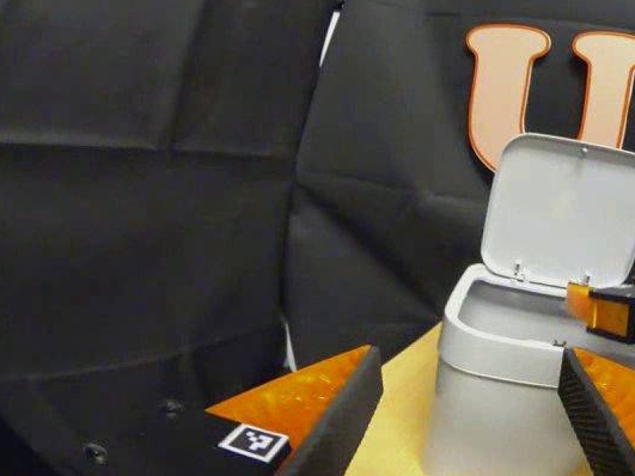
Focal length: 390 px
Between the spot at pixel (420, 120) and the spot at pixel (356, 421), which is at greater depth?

the spot at pixel (420, 120)

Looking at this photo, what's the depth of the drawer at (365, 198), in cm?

no drawer in view

